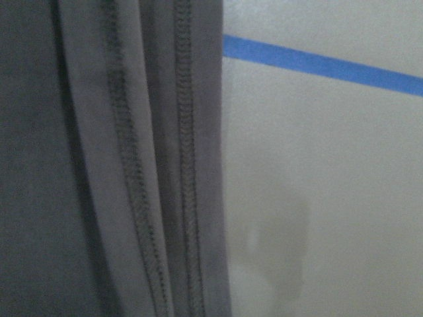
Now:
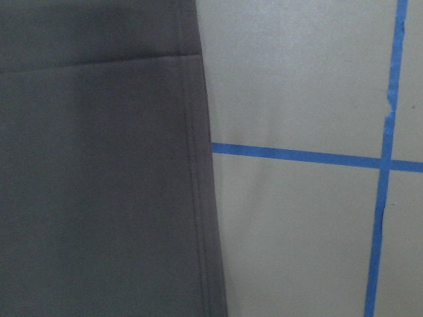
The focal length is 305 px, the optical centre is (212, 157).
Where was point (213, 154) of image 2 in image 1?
[220, 61]
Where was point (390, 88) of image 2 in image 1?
out of view
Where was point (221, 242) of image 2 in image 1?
[226, 236]
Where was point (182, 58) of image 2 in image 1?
out of view
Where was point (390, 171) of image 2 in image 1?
out of view
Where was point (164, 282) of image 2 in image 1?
out of view
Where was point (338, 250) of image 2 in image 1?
[407, 239]
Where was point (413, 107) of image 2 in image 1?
out of view
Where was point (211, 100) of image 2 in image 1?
out of view
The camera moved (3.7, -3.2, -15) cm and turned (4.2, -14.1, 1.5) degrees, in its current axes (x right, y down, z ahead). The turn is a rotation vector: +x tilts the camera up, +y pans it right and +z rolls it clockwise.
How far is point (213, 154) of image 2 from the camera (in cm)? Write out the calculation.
Same point in image 1: (220, 61)
Lens distortion: small
Without the rotation = (220, 61) rotated by (-4.2, 14.1, -1.5) degrees = (294, 81)
Parallax in x = 294 - 213 = 81 px
Pixels from centre = 294 - 212 = 82 px
Depth = (focal length · move right - pixels from centre · move ahead) / parallax = (305 · 3.7 - 82 · (-15)) / 81 = (1128.5 - (-1230)) / 81 = 2358.5 / 81 = 29.1 cm
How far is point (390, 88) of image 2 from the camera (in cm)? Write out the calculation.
Same point in image 1: out of view, so can't triangulate
Depth ≈ 29.1 cm
